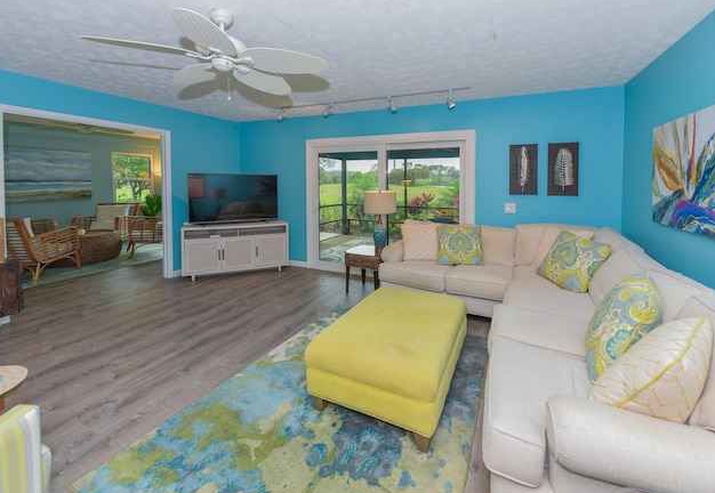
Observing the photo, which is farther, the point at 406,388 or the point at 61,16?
the point at 61,16

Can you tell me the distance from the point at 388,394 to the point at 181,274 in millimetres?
4573

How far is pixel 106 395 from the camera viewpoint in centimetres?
234

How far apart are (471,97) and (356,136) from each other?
169cm

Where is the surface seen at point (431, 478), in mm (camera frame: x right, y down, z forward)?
(339, 1072, 1675)

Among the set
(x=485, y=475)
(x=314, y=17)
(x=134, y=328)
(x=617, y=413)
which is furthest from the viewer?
(x=134, y=328)

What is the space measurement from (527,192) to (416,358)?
10.9ft

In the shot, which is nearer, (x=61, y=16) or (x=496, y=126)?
(x=61, y=16)

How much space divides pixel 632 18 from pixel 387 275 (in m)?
2.90

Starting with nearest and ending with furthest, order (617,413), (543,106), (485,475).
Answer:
1. (617,413)
2. (485,475)
3. (543,106)

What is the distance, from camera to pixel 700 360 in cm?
120

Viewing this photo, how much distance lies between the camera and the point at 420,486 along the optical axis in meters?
1.63

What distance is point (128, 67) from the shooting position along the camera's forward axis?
3468 mm

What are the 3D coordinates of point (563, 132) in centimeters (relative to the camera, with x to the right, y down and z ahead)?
(239, -132, 423)

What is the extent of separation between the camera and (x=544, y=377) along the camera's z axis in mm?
1687

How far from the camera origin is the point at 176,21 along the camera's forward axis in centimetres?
176

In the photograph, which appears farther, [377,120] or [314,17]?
[377,120]

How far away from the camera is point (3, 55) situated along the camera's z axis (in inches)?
124

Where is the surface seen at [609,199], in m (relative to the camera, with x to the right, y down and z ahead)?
(2.84, -0.53, 4.11)

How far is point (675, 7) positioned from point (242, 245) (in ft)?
17.0

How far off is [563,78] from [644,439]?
12.1ft

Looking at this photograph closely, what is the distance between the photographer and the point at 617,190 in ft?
13.4

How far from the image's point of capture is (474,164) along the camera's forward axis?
4.69 m
